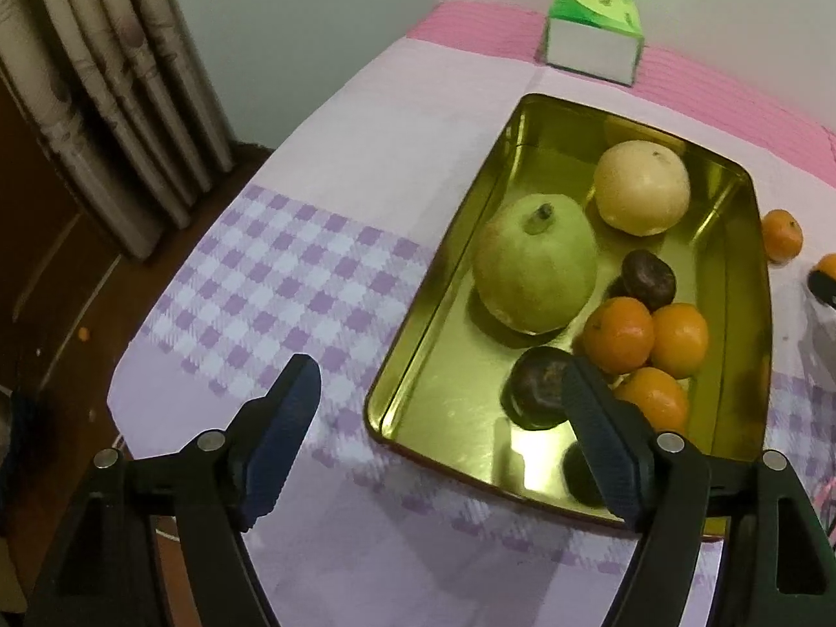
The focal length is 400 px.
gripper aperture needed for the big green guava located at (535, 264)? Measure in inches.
2.3
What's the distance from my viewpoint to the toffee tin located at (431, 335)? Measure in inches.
8.1
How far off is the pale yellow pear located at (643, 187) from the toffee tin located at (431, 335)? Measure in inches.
5.9
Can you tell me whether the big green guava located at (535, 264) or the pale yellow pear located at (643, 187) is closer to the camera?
big green guava
